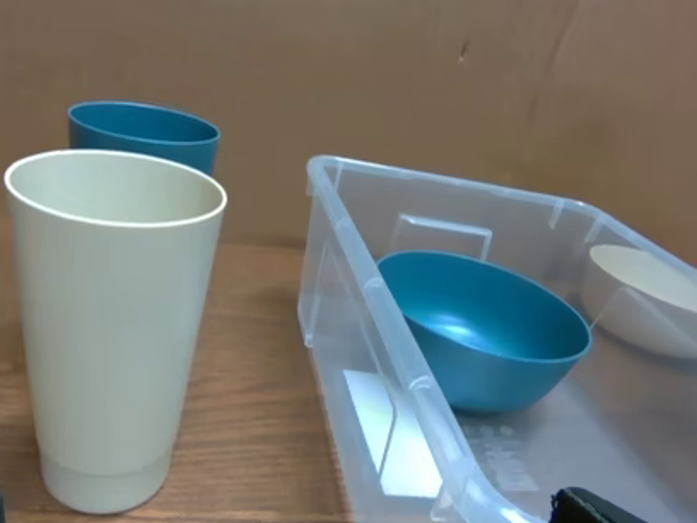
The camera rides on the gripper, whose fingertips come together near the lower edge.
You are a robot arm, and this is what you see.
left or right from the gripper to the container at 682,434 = right
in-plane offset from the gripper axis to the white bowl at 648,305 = 280 millimetres right, 109 millimetres down
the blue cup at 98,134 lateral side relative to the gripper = left
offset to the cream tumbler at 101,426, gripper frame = 80 millimetres left, 85 millimetres down, 130 millimetres forward
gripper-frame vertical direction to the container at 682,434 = down
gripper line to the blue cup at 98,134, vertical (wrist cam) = 26 millimetres up
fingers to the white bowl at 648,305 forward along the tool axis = 309 millimetres
